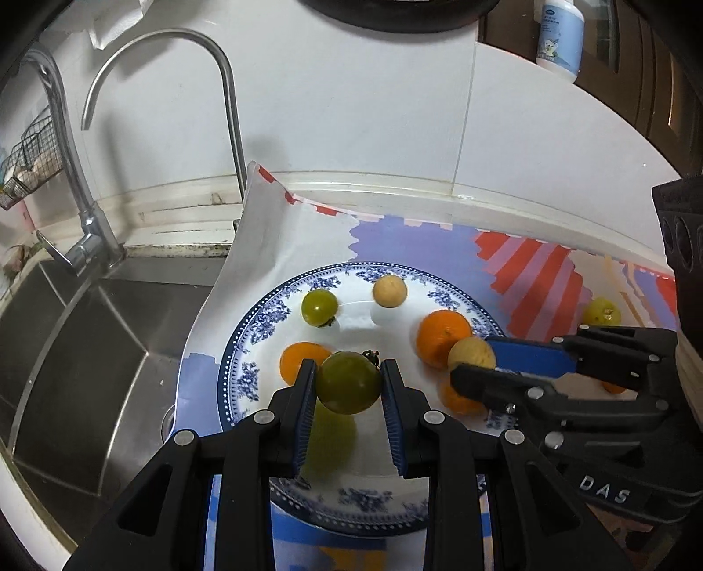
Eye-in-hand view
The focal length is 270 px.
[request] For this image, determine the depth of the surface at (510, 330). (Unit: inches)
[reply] Roughly 8.5 inches.
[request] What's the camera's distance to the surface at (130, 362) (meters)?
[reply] Roughly 0.203 meters.
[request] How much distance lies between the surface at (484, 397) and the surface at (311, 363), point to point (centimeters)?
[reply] Roughly 8.4 centimeters.
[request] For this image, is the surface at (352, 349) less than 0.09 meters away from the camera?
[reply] No.
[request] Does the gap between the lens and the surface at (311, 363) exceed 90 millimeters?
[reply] Yes.
